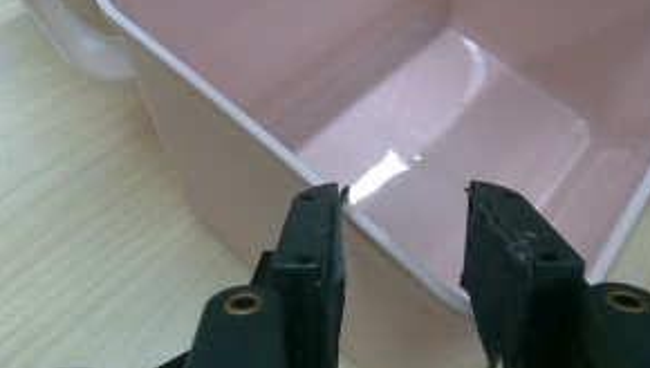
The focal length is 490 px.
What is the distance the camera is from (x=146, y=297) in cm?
22.1

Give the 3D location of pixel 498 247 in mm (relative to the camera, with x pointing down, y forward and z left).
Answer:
(11, 78, -29)

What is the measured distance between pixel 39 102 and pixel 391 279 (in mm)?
245

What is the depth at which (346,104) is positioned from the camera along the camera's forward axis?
279 millimetres

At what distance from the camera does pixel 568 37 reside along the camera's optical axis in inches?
10.43

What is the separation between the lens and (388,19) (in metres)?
0.291

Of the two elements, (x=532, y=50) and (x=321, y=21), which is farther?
(x=532, y=50)

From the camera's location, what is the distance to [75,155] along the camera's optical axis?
0.255 m

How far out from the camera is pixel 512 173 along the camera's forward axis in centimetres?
26.3

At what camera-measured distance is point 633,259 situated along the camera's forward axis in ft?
0.800

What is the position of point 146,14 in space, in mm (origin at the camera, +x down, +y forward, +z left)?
(-55, 164, 58)

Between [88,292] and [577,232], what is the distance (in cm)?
23.8

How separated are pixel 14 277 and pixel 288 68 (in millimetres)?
154

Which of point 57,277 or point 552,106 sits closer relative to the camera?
point 57,277

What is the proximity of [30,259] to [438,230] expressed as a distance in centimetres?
19.0

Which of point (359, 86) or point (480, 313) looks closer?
point (480, 313)

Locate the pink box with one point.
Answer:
[227,97]

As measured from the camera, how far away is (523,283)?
0.227ft
